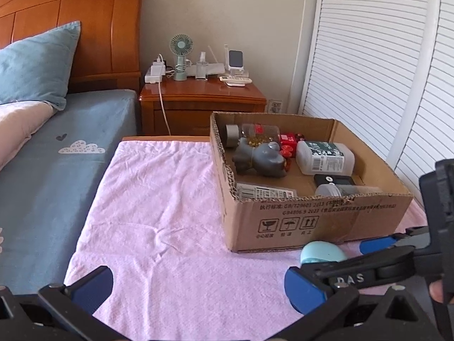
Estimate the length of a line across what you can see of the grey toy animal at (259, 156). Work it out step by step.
Real size ≈ 4.0 cm
Edge pixels: (258, 173), (261, 144)
Size in the image = sqrt((261 - 258)^2 + (173 - 144)^2) = 29 px
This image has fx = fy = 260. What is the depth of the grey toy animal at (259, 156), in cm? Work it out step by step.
Distance from the camera = focal length * real size / size in the image = 260 * 4.0 / 29 = 35.9 cm
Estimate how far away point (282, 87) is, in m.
1.257
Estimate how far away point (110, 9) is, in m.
0.818
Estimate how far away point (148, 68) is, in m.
1.083
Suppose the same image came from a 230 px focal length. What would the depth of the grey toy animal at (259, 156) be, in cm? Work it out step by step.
Distance from the camera = focal length * real size / size in the image = 230 * 4.0 / 29 = 31.7 cm
